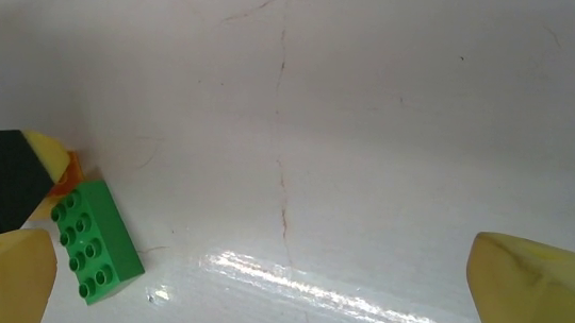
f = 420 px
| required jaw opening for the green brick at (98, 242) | 4 centimetres |
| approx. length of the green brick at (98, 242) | 6 centimetres |
